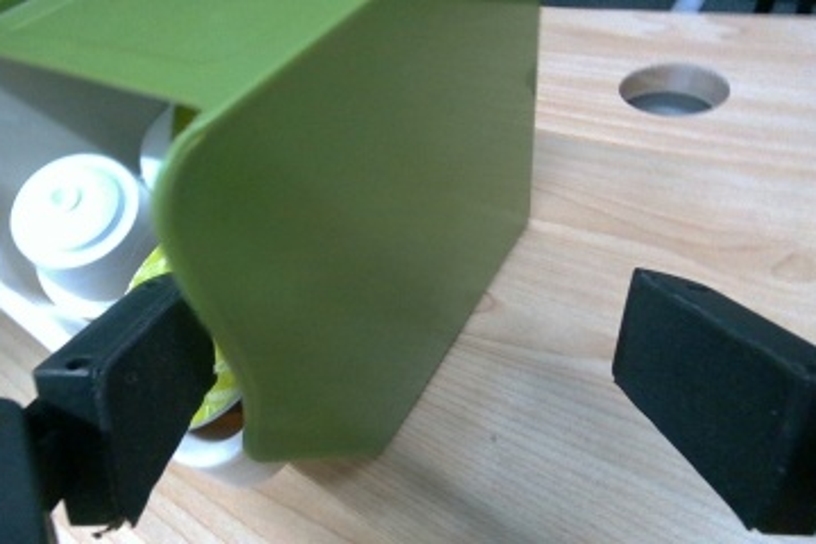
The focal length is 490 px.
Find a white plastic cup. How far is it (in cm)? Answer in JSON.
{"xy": [82, 236], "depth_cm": 13.9}
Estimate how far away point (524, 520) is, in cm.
14.1
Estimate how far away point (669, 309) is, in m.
0.080
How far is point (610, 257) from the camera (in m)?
0.194
